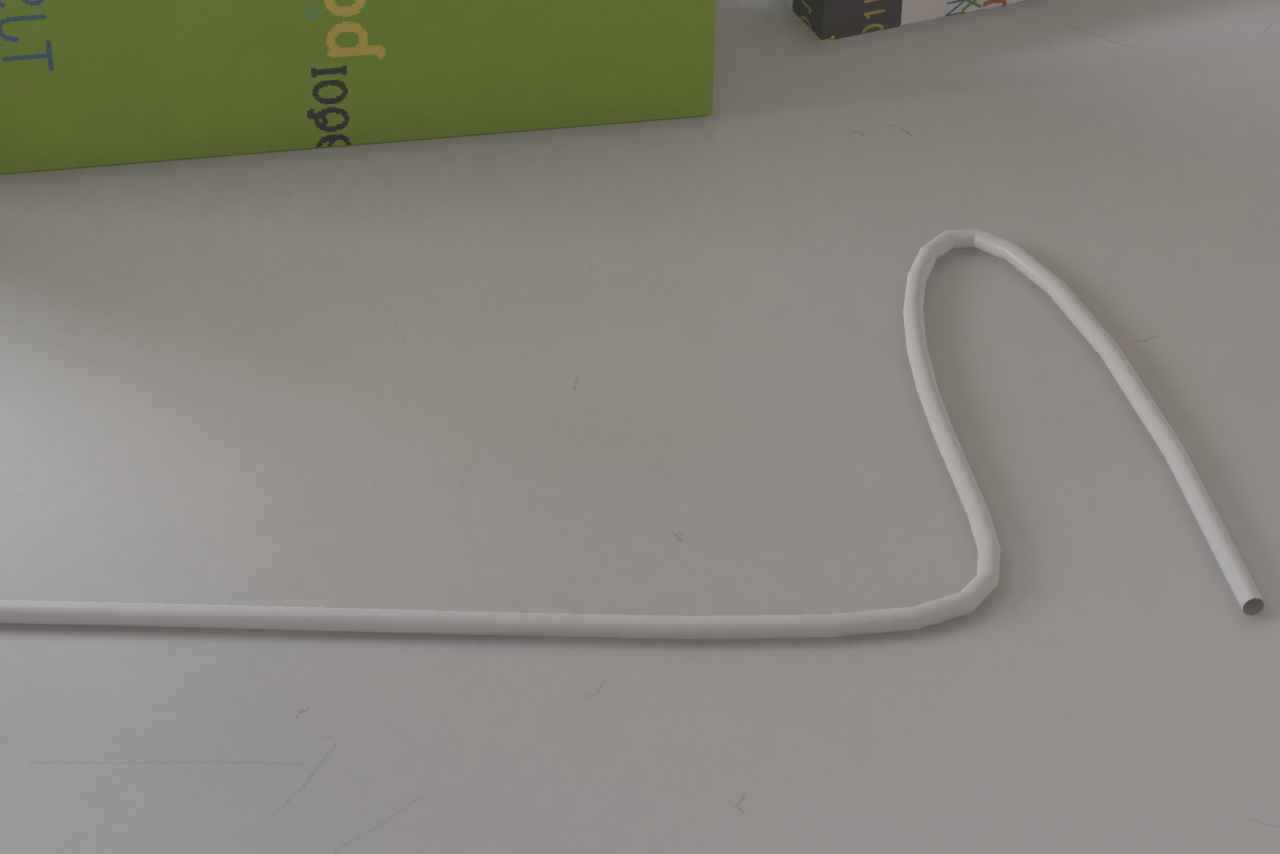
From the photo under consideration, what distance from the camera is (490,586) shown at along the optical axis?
1.346 ft

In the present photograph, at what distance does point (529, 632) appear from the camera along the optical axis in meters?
0.400

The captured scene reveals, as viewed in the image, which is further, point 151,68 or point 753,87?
point 753,87

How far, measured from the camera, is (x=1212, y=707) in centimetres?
39.1

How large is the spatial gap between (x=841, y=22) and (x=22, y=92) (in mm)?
157

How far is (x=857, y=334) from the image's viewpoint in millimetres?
464

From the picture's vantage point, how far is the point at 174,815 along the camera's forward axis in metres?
0.371

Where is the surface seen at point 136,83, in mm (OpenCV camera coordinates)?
(-89, -61, 494)

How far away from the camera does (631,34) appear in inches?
19.95

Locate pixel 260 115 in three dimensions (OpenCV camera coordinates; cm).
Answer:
(-6.8, -5.6, 50.2)

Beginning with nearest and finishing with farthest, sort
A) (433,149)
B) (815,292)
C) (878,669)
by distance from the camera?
(878,669), (815,292), (433,149)

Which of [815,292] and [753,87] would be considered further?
[753,87]

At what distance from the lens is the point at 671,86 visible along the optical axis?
51.5 cm

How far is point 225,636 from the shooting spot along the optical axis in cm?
40.0

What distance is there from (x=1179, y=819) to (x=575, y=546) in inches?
3.91

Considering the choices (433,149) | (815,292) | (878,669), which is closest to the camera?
(878,669)

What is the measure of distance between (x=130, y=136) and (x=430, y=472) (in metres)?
0.107

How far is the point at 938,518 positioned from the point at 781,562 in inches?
1.05

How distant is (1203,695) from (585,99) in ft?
0.585

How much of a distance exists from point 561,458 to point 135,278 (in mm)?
88

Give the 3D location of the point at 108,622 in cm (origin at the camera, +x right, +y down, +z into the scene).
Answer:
(-7.6, 2.8, 40.0)

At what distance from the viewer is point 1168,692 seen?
394mm

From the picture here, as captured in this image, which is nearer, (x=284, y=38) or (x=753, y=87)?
(x=284, y=38)
